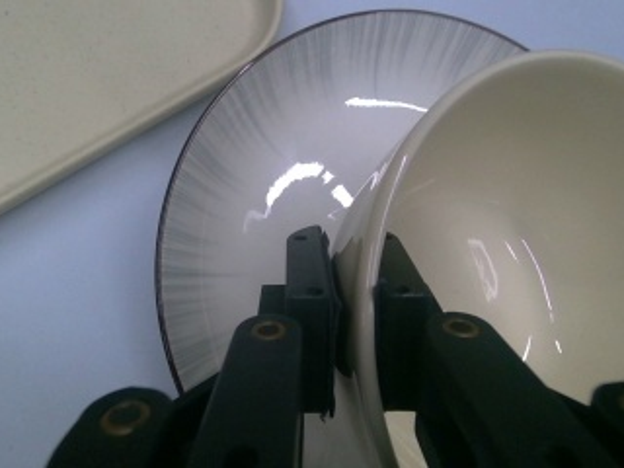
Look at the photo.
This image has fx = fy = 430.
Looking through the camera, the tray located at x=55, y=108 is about 14 cm away.
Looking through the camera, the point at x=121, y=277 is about 14 cm away.
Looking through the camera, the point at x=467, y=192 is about 16 cm away.
